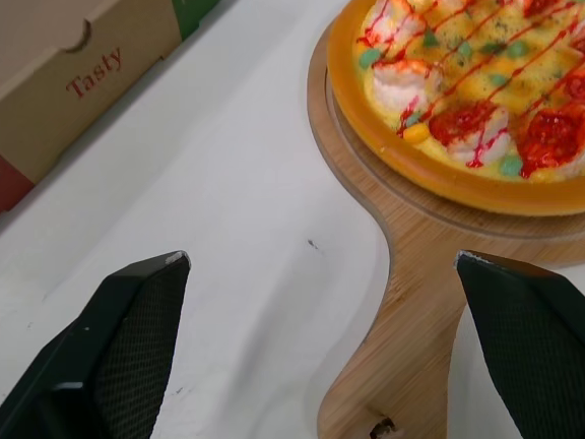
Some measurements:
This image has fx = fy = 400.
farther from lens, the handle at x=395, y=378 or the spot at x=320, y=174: the spot at x=320, y=174
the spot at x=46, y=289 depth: 17.4 cm
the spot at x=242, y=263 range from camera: 17.8 cm
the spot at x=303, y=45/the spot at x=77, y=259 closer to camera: the spot at x=77, y=259
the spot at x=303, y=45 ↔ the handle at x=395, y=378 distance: 18.6 cm
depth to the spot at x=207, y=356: 16.1 cm
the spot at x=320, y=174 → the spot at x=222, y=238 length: 5.7 cm
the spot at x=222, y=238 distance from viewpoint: 18.4 cm
